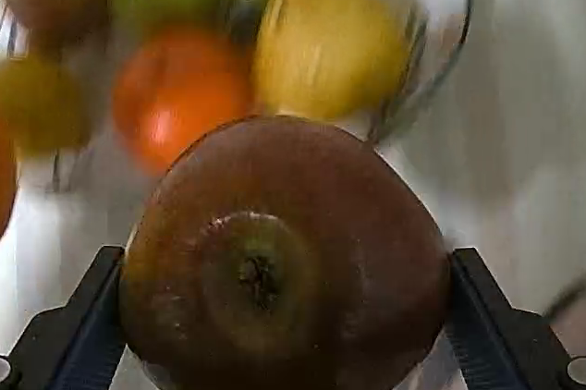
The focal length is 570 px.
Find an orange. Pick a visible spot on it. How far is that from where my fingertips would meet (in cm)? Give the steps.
Where the fingertips would meet: at (290, 267), depth ≈ 12.9 cm
Orange: at (185, 84), depth ≈ 21.3 cm
Forward = object depth − fingertip depth = 21.3 − 12.9 = 8.4 cm
Right of the fingertips ≈ -3.9 cm
Down from the fingertips ≈ -4.6 cm
Straight-line distance = √(forward² + right² + down²) = √(8.4² + (-3.9)² + (-4.6)²) = 10.3 cm
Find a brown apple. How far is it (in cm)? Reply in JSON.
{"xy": [287, 272], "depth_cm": 8.2}
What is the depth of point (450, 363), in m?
0.201
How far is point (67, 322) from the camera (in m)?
0.081
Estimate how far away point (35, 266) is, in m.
0.306
